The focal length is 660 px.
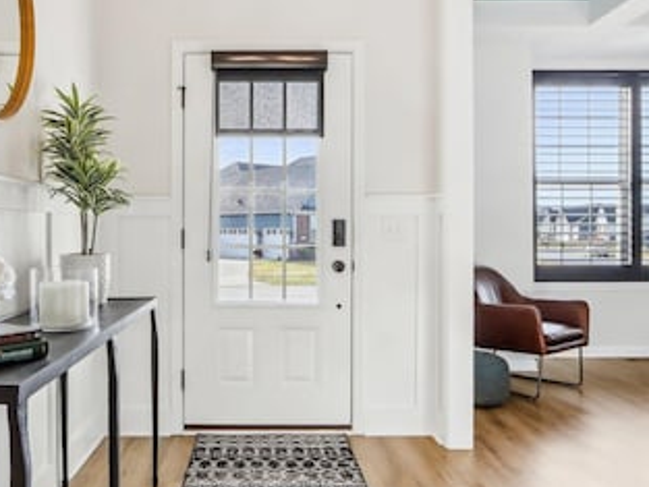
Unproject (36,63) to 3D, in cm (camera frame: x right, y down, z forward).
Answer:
(-113, -71, 250)

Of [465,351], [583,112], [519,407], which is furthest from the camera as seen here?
[583,112]

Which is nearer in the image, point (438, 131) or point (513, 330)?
point (438, 131)

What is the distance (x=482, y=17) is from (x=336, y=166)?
6.59 feet

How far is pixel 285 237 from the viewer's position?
3545mm

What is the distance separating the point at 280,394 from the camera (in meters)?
3.57

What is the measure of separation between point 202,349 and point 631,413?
8.46ft

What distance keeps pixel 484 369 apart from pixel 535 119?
7.88 feet

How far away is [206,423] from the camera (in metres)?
3.54

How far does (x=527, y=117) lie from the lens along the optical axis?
5.32m

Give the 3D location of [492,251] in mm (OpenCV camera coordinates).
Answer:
(1304, 60, 5356)

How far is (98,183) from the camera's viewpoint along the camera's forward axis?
2.60 m

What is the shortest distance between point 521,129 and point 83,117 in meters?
3.72

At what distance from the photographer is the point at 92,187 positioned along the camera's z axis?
2.59 meters

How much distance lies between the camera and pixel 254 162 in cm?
352

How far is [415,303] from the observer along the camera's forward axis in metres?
3.59

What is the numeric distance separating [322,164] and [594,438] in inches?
79.7

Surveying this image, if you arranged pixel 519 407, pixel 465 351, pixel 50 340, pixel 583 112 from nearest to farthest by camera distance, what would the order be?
pixel 50 340 < pixel 465 351 < pixel 519 407 < pixel 583 112

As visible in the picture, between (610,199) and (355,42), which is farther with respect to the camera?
(610,199)

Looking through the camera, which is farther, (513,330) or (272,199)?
(513,330)

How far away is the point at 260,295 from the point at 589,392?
245 centimetres

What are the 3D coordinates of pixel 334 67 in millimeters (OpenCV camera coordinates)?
(47, -943, 3537)

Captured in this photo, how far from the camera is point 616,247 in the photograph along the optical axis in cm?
574
